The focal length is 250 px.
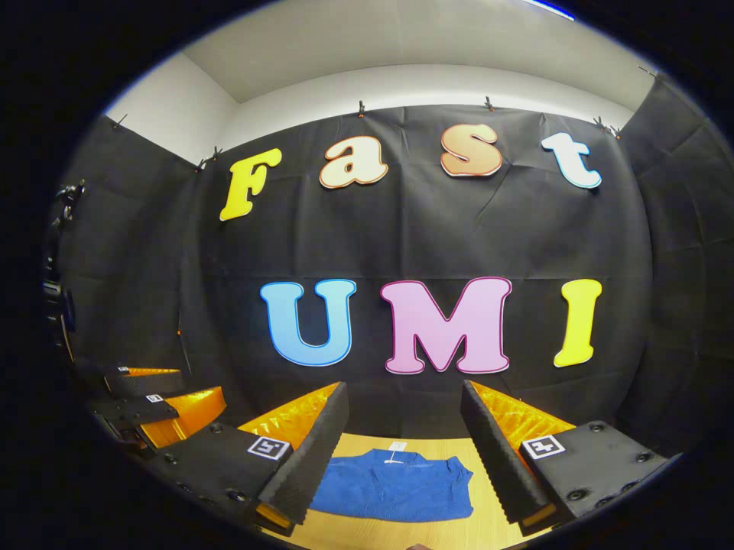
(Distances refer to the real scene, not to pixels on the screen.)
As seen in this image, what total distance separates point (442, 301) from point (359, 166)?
0.535 m

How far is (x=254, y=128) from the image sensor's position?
88.1 cm

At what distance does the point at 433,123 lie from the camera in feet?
2.187

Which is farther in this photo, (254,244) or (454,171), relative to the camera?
(254,244)

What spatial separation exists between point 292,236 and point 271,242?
86 mm

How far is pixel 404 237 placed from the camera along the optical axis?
25.84 inches

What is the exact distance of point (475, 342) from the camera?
23.03 inches

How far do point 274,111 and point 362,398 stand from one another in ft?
4.678

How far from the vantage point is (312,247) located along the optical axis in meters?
0.731

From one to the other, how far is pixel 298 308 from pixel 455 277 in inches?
18.58

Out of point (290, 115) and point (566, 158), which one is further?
point (290, 115)

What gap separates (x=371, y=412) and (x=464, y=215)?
0.735m

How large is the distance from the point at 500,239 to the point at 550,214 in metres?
0.198

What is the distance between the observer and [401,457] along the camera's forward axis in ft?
1.750

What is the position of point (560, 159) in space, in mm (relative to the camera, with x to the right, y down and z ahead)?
(625, -456, 535)

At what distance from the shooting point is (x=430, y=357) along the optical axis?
24.33 inches

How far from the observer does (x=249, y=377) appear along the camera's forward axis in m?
0.769

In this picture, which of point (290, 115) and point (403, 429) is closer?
point (403, 429)

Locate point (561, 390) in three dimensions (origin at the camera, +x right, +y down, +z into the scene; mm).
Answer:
(590, 414, 497)

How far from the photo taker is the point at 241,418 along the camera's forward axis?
744 millimetres

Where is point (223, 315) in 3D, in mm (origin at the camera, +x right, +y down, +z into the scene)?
(-530, 159, 776)
